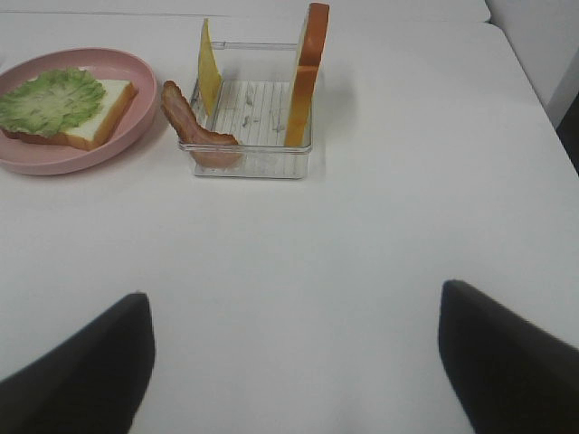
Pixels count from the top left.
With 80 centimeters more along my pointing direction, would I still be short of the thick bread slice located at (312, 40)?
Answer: no
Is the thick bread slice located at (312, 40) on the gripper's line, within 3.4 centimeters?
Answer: no
